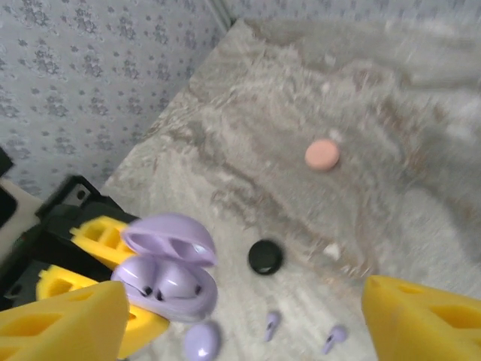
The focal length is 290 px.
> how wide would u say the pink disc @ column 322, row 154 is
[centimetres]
4.9 centimetres
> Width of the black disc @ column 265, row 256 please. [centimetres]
I'd say 4.9 centimetres.
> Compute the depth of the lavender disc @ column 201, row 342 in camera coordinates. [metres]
Depth: 0.380 metres.
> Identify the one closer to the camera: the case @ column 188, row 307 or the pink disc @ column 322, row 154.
The case is closer.
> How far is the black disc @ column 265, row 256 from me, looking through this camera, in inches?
Somewhere near 15.3 inches.
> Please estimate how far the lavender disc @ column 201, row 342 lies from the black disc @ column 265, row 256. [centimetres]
They're about 13.9 centimetres apart.
